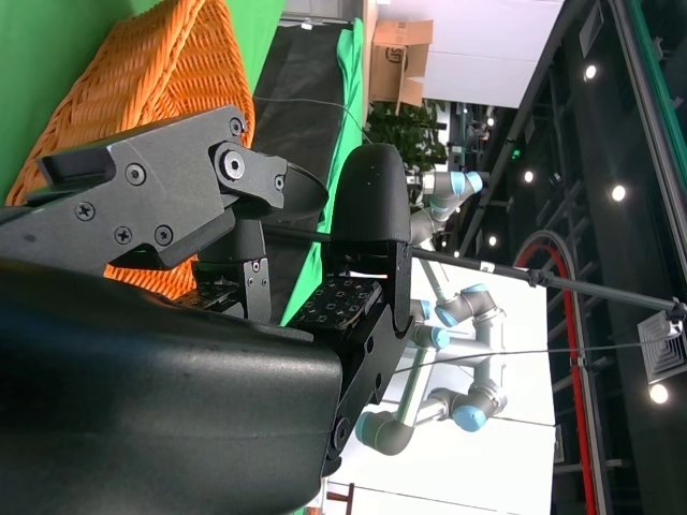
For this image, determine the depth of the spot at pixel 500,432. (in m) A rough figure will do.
1.81 metres
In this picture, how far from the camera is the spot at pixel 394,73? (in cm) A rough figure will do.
240 centimetres
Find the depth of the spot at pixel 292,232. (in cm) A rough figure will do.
97 centimetres
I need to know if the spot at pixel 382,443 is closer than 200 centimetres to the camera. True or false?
true
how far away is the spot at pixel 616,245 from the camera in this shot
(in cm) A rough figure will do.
360 centimetres
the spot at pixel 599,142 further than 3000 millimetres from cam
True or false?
true
